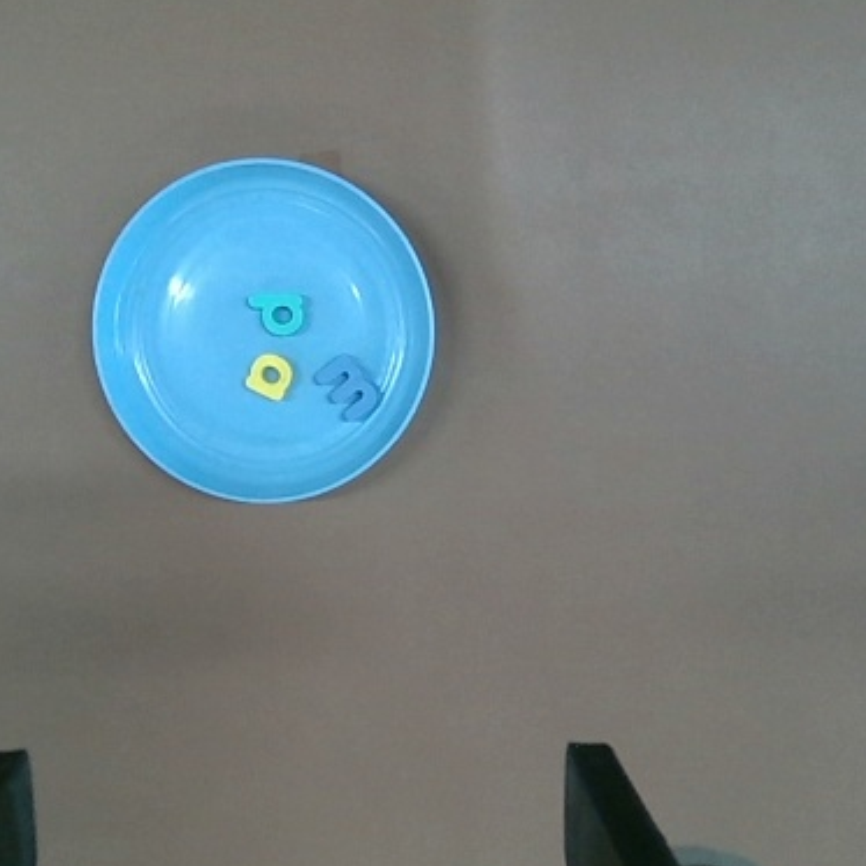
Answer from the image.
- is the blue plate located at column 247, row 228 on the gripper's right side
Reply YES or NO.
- NO
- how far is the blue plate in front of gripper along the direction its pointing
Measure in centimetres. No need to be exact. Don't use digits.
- thirty-eight centimetres
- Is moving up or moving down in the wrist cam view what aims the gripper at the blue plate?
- up
